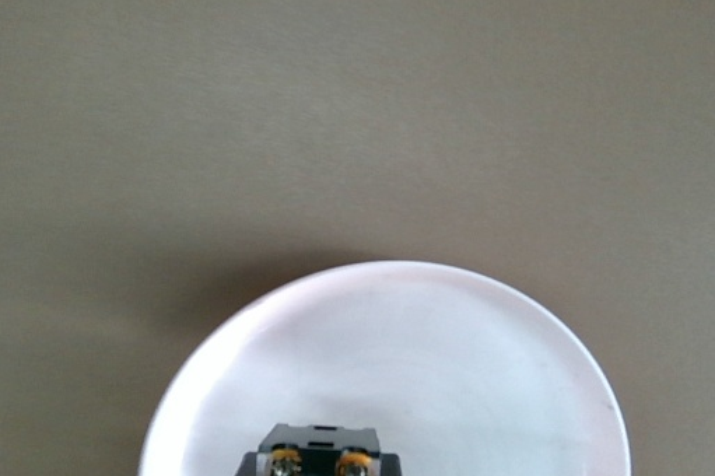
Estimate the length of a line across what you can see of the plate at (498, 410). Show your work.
Actual size ≈ 16.8 cm
Edges: (167, 391), (626, 433)
Apparent size = √((626 - 167)² + (433 - 391)²) = 461 px
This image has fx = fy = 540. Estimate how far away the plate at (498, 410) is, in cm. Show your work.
Depth = focal length · actual size / apparent size = 540 · 16.8 / 461 = 19.7 cm
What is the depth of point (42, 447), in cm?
20.8
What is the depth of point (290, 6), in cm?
18.8
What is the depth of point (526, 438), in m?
0.215
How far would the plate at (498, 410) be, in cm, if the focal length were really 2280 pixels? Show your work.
Depth = focal length · actual size / apparent size = 2280 · 16.8 / 461 = 83.1 cm
